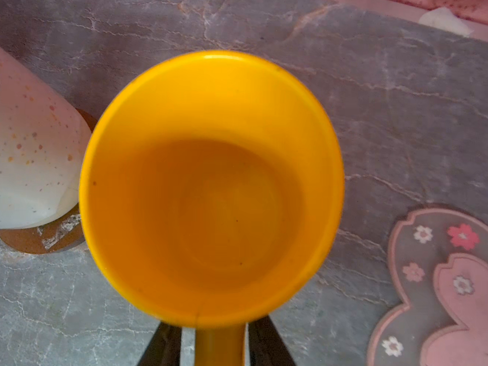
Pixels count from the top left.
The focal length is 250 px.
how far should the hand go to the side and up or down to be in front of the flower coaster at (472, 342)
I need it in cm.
Right by 14.6 centimetres, then down by 5.1 centimetres

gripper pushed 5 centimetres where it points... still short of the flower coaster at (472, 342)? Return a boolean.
False

